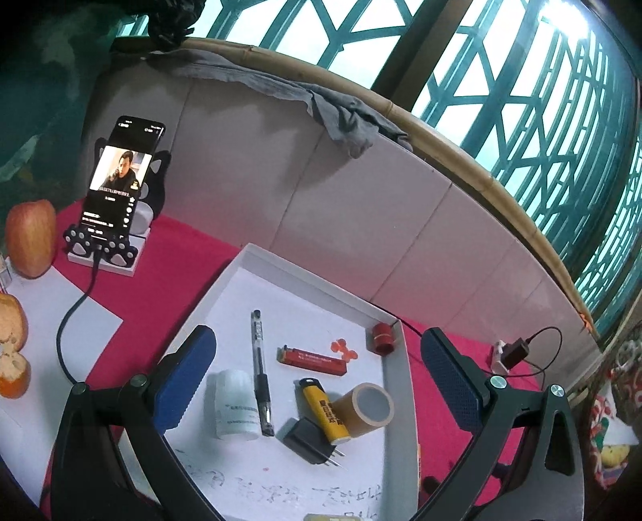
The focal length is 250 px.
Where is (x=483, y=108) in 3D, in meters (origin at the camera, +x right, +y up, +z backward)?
(0.366, 0.339, -0.374)

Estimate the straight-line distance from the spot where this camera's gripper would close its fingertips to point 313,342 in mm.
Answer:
178

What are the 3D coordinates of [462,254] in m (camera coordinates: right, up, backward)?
(0.249, 0.014, -0.373)

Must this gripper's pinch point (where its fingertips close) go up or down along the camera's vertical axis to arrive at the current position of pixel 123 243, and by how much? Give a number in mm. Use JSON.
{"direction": "up", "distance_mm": 55}

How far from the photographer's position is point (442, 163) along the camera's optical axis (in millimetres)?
327

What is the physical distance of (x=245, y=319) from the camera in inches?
10.77

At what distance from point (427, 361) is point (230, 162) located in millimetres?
317

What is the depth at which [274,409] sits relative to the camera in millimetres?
205

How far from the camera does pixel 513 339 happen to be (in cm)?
51.6

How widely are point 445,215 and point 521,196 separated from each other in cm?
49.8

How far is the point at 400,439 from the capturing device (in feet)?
0.694

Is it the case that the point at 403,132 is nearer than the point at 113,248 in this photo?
No

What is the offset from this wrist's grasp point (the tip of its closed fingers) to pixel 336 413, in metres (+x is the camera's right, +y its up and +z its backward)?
(0.019, -0.109, -0.072)

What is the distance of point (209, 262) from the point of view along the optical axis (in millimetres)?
318

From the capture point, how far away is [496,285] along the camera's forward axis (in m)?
0.410

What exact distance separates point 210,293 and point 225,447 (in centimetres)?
15.2

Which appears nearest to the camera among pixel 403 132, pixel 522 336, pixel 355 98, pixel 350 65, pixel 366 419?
pixel 366 419

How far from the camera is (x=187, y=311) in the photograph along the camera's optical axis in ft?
0.804

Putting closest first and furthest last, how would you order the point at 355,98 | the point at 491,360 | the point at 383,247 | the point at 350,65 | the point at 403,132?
1. the point at 355,98
2. the point at 403,132
3. the point at 383,247
4. the point at 350,65
5. the point at 491,360

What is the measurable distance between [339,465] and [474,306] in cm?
41.6

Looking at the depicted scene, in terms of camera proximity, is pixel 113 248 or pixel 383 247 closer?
pixel 113 248

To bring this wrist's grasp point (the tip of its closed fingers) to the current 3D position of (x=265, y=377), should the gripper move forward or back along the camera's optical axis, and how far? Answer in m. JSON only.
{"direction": "forward", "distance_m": 0.090}

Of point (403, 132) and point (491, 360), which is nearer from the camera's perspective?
point (403, 132)

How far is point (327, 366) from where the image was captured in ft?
0.861

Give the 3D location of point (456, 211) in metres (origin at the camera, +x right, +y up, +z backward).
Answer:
(0.214, 0.078, -0.333)

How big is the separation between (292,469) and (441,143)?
0.443 meters

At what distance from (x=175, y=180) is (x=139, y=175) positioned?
0.091 metres
